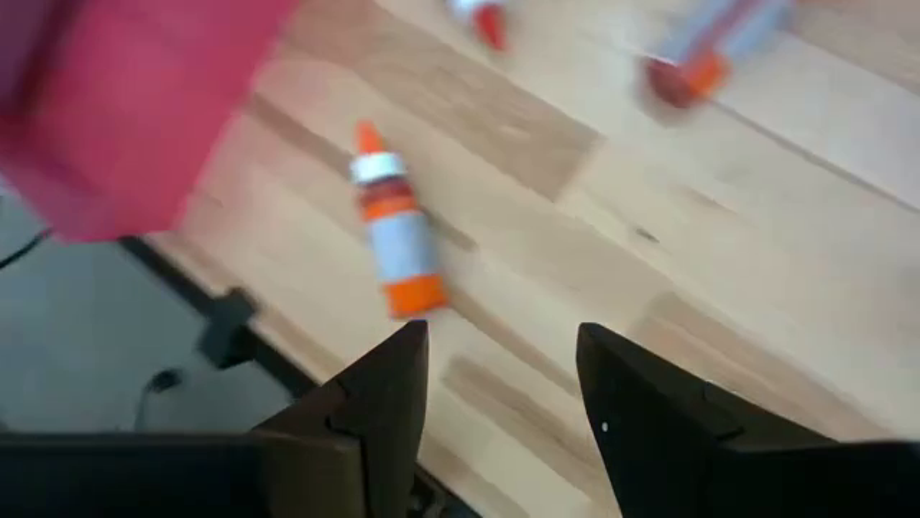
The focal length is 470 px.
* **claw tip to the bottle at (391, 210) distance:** 17.0 cm
